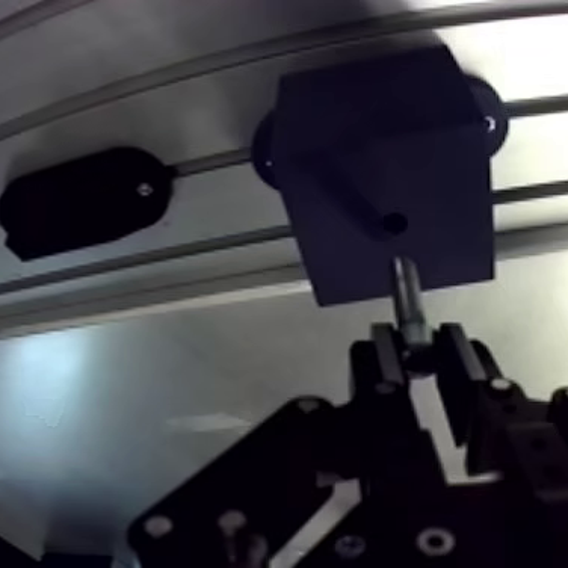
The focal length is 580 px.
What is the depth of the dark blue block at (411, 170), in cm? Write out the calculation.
Physical size ≈ 7.5 cm
Opposite edges: (278, 192), (490, 158)
Size in pixels = sqrt((490 - 278)^2 + (192 - 158)^2) = 215 px
Distance from the camera = focal length * physical size / size in pixels = 580 * 7.5 / 215 = 20.2 cm
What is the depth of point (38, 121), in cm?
25.9
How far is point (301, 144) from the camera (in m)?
0.196
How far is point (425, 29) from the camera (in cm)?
22.5
